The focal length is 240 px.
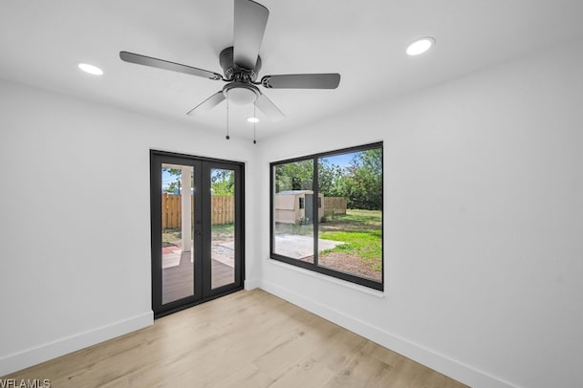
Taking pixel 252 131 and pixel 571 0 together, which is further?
pixel 252 131

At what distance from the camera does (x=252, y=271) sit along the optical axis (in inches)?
154

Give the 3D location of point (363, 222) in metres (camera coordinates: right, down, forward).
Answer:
(1.03, 0.40, 3.35)

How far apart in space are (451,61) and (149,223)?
3.34 m

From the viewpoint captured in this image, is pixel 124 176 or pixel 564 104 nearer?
pixel 564 104

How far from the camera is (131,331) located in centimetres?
262

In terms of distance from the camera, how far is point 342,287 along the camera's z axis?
275cm

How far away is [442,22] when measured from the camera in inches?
53.3

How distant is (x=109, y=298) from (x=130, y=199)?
1077mm

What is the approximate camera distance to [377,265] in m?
3.31

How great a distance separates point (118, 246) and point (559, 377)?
385 cm

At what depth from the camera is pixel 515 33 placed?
57.3 inches

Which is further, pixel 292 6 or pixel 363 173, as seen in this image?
pixel 363 173

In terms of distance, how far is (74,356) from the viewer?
2217mm

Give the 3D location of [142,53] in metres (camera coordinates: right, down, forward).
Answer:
(-1.04, -0.98, 1.64)

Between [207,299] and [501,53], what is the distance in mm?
4066

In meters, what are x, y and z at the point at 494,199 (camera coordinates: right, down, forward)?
(1.54, 0.04, 1.79)

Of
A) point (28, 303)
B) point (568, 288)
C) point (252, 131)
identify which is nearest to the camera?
point (568, 288)

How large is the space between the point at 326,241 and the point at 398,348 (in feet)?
4.91

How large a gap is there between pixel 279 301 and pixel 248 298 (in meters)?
0.48

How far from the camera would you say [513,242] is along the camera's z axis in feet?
5.64

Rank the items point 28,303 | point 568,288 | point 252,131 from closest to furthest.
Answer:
1. point 568,288
2. point 28,303
3. point 252,131

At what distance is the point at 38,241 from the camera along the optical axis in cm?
214
